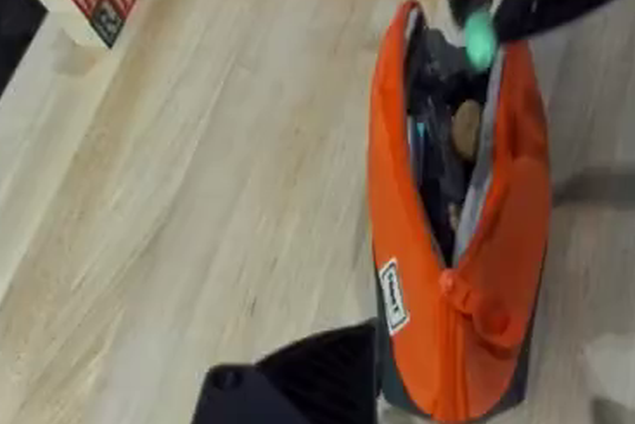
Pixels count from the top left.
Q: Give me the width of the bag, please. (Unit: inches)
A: The bag: about 3.6 inches.
